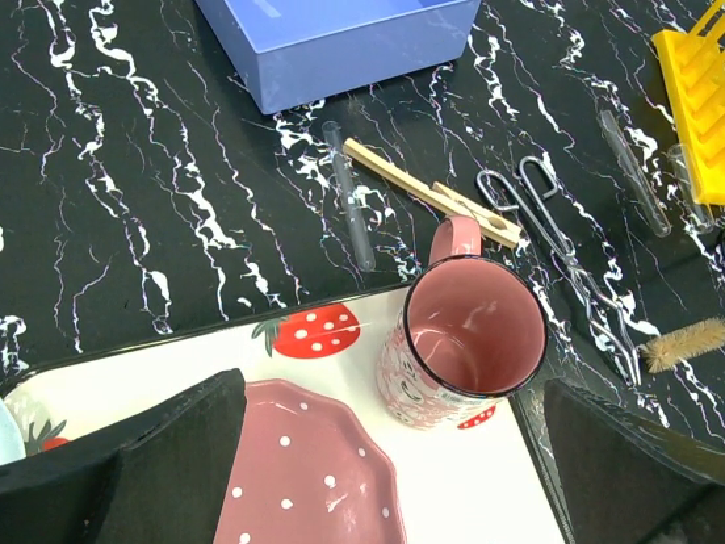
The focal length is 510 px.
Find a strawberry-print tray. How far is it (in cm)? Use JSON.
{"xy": [507, 527], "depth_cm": 36.7}
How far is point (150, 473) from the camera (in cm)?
9.1
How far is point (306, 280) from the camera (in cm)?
41.3
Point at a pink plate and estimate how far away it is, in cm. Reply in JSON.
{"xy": [311, 514], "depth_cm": 33.8}
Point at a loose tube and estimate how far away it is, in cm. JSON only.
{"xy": [351, 197], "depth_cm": 44.5}
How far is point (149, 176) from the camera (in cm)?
42.0
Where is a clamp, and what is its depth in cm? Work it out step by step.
Location: (435, 196)
Edge pixels: (343, 143), (519, 240)
Apparent size = sqrt((519 - 343)^2 + (240 - 143)^2) = 201 px
Physical size ≈ 17.9 cm
Distance = focal length * physical size / apparent size = 510 * 17.9 / 201 = 45.4 cm
